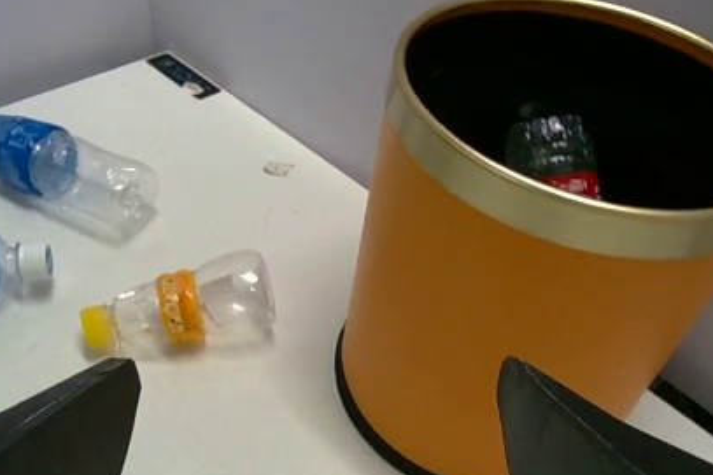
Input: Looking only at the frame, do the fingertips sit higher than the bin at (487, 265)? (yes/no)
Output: No
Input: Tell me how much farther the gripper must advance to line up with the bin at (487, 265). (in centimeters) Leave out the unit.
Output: 15
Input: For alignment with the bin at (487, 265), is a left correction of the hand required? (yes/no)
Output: No
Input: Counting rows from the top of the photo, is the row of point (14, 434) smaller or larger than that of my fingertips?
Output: Larger
